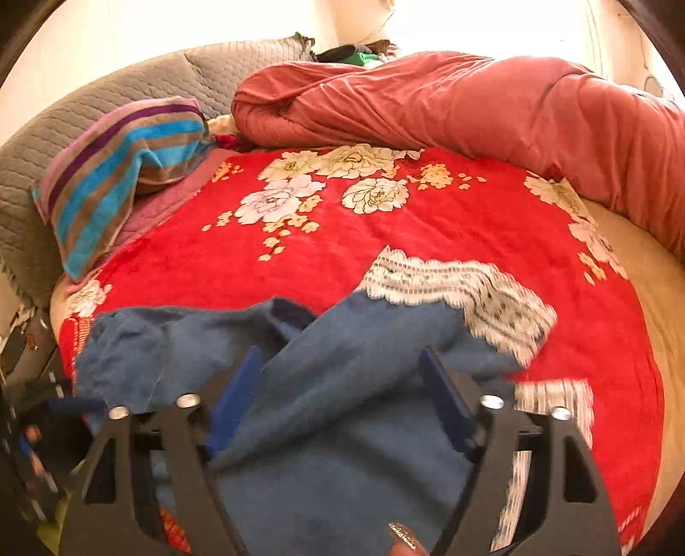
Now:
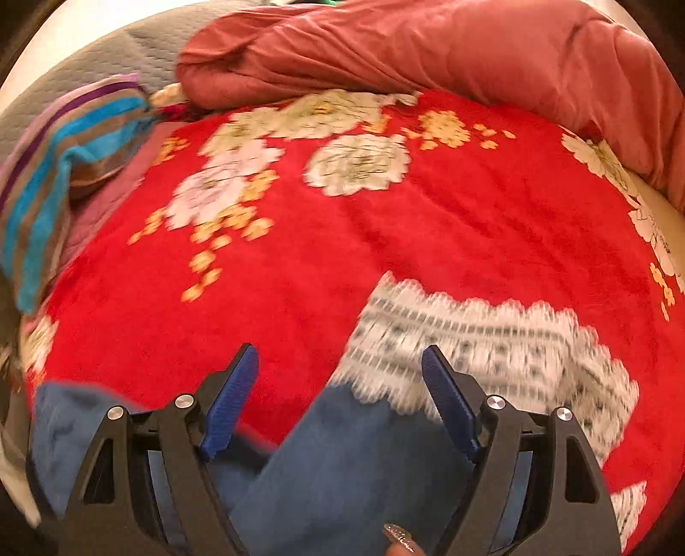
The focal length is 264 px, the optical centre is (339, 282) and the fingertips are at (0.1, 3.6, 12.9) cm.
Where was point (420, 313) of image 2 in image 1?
[404, 264]
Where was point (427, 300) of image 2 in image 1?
[408, 259]
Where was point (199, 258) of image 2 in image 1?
[269, 240]
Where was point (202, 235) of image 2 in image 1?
[270, 228]
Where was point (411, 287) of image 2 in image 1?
[399, 253]
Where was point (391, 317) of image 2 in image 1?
[388, 265]
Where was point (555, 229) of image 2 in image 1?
[503, 235]
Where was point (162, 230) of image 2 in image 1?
[234, 224]
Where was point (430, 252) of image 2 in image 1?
[413, 244]
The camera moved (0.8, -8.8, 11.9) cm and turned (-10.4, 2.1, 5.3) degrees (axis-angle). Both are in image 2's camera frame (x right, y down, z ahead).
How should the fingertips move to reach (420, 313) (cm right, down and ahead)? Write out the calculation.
Same point in image 1: (404, 264)
Lens distortion: small
With the camera's turn undone = (404, 264) rotated by (10.4, -2.1, -5.3) degrees = (391, 209)
Disparity in y = 209 - 313 = -104 px
Pixels from centre = 209 - 282 = -73 px
Depth = (focal length · move down - pixels from centre · move ahead) / disparity = (264 · (-8.8) - (-73) · 11.9) / (-104) = (-2323.2 - (-868.7)) / (-104) = -1454.5 / (-104) = 14.0 cm
Right of the camera ≈ 4.4 cm
Down from the camera ≈ 1.7 cm
Offset = (right, down, depth) - fingertips = (4.4, 1.7, 14.0) - (0.1, 3.6, 12.9) = (4.3, -1.9, 1.1) cm
Between the fingers? maybe
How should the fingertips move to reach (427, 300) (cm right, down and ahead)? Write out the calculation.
Same point in image 1: (408, 259)
Lens distortion: small
With the camera's turn undone = (408, 259) rotated by (10.4, -2.1, -5.3) degrees = (395, 204)
Disparity in y = 204 - 300 = -96 px
Pixels from centre = 204 - 282 = -78 px
Depth = (focal length · move down - pixels from centre · move ahead) / disparity = (264 · (-8.8) - (-78) · 11.9) / (-96) = (-2323.2 - (-928.2)) / (-96) = -1395 / (-96) = 14.5 cm
Right of the camera ≈ 5.0 cm
Down from the camera ≈ 1.0 cm
Offset = (right, down, depth) - fingertips = (5.0, 1.0, 14.5) - (0.1, 3.6, 12.9) = (4.9, -2.6, 1.6) cm
Between the fingers? no
